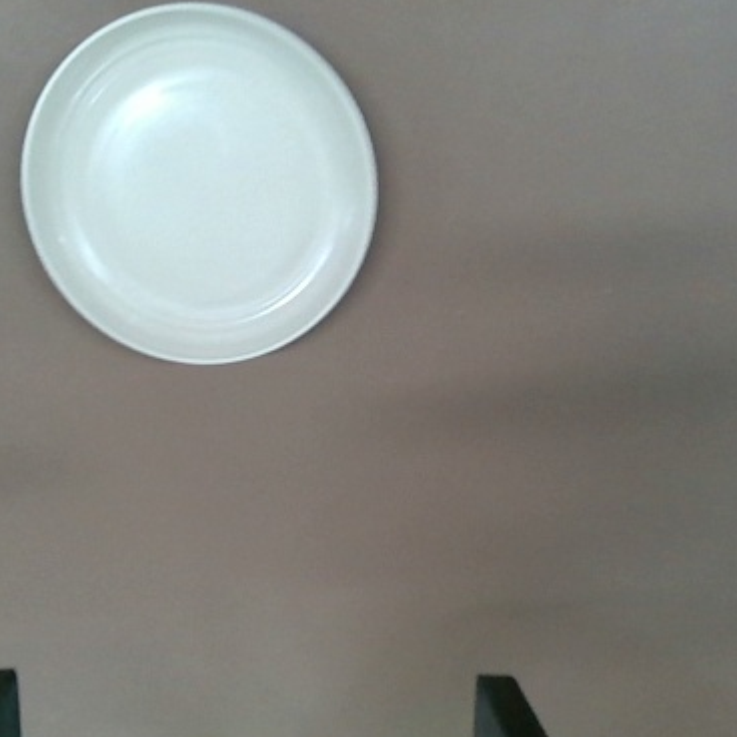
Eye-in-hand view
Tell me the sideways offset of the beige plate seen at (199,185) relative to the end effector. Tell me briefly.
4.9 cm left, roughly.
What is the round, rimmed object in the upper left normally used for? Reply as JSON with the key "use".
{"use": "serving or holding food"}
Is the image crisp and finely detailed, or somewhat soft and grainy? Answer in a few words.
Somewhat soft and grainy.
how far is the beige plate seen at (199,185) in front of gripper along the direction its pointing
Tell me briefly.
About 31.1 cm along the axis.
From the gripper's perspective, how far above or below its aim is the beige plate seen at (199,185)? Answer in a sentence.
It's 15.7 cm up.
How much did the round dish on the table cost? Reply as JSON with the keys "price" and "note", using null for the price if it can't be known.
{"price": null, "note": "The photo can't show what the dish cost."}
